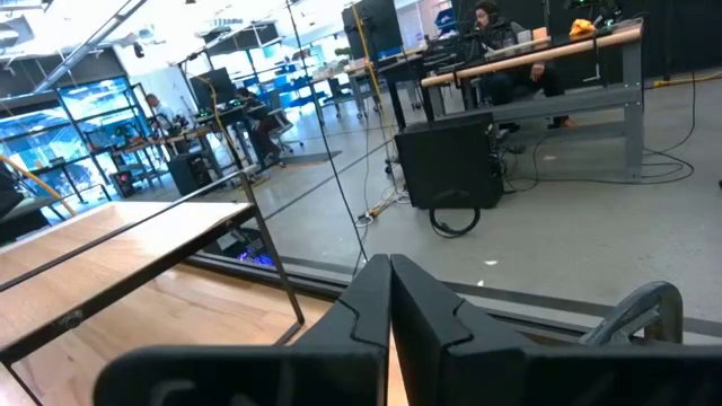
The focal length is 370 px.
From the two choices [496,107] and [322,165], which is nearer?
[496,107]

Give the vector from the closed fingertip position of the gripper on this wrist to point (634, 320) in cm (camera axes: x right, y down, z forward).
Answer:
(19.4, 6.7, 15.6)

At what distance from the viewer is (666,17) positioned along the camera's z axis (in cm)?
301.0

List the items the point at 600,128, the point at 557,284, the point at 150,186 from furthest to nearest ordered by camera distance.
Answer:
the point at 150,186
the point at 600,128
the point at 557,284

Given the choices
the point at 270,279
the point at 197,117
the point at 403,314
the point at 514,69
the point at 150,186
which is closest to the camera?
the point at 403,314

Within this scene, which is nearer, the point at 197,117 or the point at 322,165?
the point at 197,117

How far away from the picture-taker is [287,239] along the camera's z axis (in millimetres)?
2864

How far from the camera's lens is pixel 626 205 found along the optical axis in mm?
2026

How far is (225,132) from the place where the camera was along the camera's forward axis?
394.1cm

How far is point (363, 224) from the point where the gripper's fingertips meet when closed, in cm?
266.1

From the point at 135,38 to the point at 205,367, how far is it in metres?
5.359

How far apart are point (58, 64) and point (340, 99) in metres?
3.232

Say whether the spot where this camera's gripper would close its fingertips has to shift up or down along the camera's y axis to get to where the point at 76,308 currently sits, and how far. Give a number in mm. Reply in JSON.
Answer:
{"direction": "down", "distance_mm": 53}

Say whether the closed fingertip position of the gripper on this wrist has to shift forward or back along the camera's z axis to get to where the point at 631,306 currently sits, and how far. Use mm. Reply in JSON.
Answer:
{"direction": "forward", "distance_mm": 156}

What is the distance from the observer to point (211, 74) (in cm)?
376.8

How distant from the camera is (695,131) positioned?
257.7cm

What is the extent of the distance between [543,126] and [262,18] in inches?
142.28

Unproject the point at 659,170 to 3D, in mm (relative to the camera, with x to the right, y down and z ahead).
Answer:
(1883, -210, 2246)

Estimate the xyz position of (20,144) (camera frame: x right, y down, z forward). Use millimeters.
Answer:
(-3619, -641, 3875)

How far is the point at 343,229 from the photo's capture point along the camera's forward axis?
2.749 metres

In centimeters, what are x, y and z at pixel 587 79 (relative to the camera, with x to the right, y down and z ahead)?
(146.3, -79.7, 229.6)

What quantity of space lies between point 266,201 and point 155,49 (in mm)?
2458

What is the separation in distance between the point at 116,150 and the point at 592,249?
4.630 meters

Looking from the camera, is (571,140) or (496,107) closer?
(496,107)

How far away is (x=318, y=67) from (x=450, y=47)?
1.837m

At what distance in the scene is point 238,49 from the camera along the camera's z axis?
454.5cm

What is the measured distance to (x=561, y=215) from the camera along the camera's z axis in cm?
212.2
